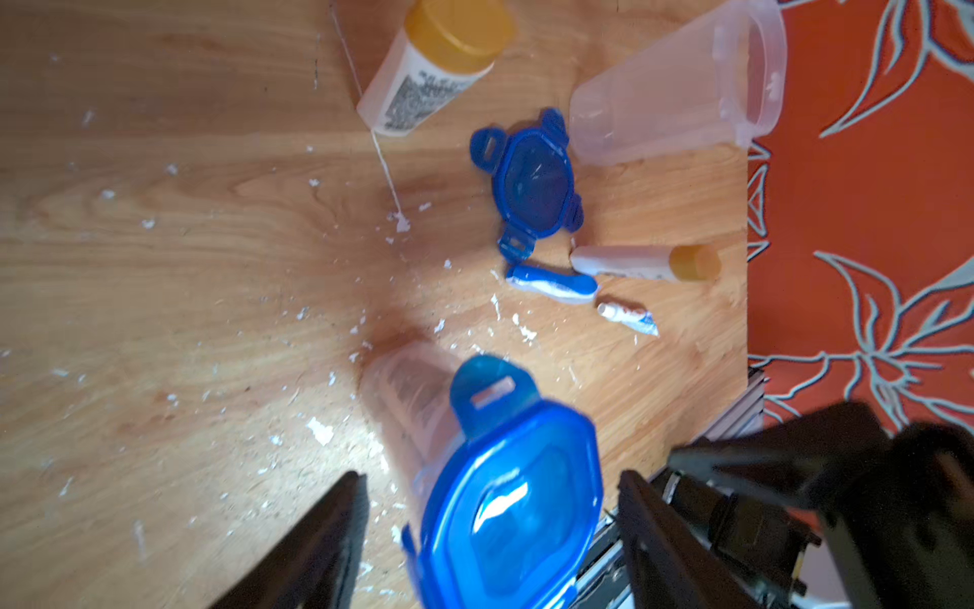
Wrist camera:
to get to the yellow-capped bottle @ <454, 34>, which way does the gripper go and how far on each axis
Measure in metres.
=> Left by 0.014 metres, up by 0.111 metres and forward by 0.090 metres
to get to the blue lid @ <515, 500>, which way does the gripper go and how far on each axis
Measure in metres.
=> Right by 0.008 metres, down by 0.029 metres and forward by 0.016 metres
